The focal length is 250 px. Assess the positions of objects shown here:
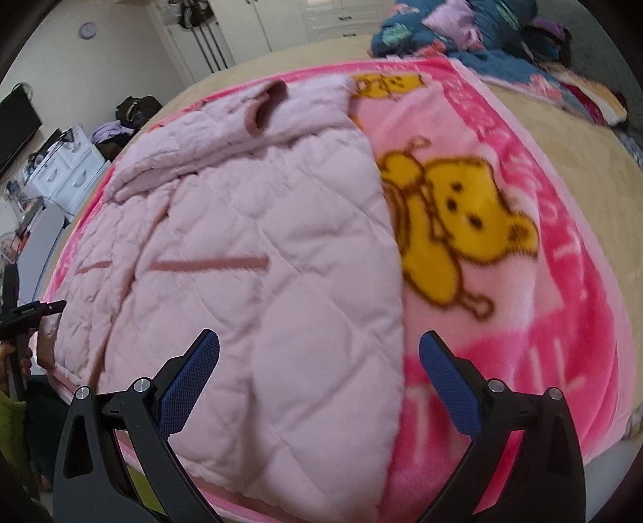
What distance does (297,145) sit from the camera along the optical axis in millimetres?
278

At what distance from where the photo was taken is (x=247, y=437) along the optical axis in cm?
11.7

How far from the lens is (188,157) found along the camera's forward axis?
304 mm

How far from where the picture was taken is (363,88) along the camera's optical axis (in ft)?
1.34

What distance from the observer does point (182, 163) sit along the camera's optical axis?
31.1cm

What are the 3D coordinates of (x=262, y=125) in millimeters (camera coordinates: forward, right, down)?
(280, -75, -181)

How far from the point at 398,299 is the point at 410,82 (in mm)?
496

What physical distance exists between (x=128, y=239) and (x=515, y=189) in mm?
478

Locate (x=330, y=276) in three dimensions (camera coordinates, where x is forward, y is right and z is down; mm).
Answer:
(169, 7, 8)

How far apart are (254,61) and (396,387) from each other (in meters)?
1.66

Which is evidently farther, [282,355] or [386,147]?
[386,147]

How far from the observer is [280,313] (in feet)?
0.52

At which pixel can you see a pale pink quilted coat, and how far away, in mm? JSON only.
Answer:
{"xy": [249, 241], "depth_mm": 206}

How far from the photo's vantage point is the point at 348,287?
0.525ft

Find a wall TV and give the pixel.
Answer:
[15, 124]

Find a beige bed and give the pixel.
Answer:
(563,133)

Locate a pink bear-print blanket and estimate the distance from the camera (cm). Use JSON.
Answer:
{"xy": [502, 262], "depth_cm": 15.6}

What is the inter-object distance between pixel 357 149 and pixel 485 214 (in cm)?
14.9

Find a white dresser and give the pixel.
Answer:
[64,169]

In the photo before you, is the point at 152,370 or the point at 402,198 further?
the point at 402,198

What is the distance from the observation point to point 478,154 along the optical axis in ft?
0.76

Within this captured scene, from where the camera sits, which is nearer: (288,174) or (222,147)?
(288,174)
